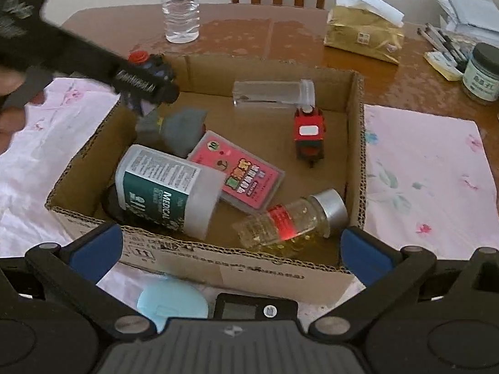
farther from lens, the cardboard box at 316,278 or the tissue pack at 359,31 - the tissue pack
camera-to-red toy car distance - 0.319 m
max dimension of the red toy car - 0.054 m
